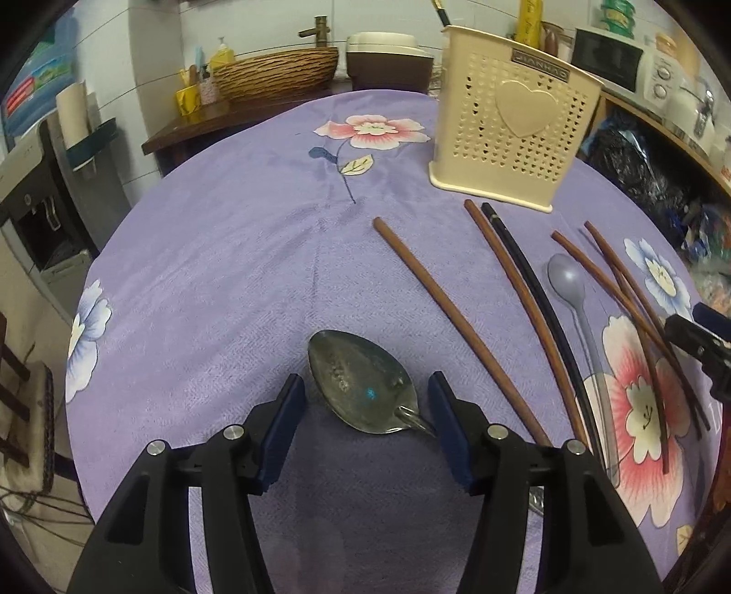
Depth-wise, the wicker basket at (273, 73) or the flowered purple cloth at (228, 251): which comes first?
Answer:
The flowered purple cloth
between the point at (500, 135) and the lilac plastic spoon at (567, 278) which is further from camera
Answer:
The point at (500, 135)
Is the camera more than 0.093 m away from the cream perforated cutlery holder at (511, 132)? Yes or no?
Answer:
Yes
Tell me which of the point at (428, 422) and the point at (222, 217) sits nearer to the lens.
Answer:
The point at (428, 422)
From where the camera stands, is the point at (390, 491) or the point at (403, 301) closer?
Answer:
The point at (390, 491)
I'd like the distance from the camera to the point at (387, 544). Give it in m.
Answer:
0.083 m
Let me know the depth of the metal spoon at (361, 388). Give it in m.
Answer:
0.110 m
